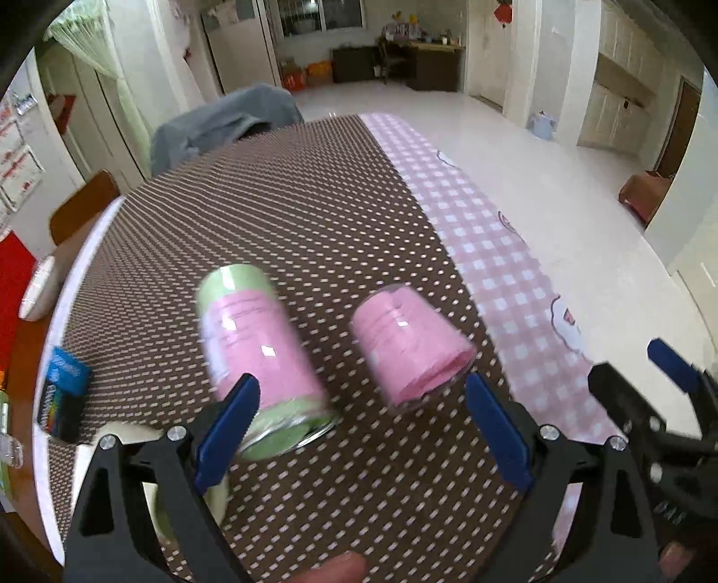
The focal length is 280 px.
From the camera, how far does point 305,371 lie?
16.3 centimetres

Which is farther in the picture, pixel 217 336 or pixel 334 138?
pixel 334 138

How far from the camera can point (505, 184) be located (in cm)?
152.6

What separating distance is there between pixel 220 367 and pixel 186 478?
0.354ft

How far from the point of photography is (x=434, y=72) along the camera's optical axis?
8.463 feet

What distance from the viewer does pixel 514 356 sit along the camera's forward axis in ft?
0.646

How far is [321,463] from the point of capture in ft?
0.547

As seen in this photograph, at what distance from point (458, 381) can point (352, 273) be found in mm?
133

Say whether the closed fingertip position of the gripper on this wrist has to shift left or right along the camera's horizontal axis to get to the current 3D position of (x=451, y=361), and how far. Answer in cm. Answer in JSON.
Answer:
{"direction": "right", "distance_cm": 5.1}

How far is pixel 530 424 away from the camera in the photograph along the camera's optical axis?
7.2cm

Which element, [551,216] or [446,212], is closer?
[446,212]

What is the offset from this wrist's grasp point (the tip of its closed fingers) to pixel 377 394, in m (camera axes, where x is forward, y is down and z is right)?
(0.062, 0.033, 0.012)

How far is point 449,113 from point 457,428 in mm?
3083

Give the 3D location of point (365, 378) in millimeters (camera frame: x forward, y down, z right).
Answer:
(200, 58, 3)

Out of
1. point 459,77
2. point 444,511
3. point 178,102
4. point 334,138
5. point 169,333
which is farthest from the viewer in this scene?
point 459,77

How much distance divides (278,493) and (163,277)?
0.279 m

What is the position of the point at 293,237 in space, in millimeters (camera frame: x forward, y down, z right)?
(288, -69, -73)

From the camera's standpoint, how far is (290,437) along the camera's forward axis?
158mm

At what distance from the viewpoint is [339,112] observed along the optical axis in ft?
7.949

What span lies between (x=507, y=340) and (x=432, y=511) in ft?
0.479

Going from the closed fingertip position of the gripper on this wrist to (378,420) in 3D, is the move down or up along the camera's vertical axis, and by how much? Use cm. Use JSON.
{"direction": "down", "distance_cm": 4.9}

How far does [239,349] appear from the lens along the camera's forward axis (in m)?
0.155

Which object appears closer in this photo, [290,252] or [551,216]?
[290,252]

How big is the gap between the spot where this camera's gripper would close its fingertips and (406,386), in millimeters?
27

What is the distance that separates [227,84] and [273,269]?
372.8cm

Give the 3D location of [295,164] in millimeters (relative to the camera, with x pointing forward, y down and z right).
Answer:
(386, -213, -103)

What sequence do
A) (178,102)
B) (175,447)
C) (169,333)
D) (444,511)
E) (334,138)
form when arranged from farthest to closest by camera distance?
(178,102) > (334,138) > (169,333) > (444,511) > (175,447)
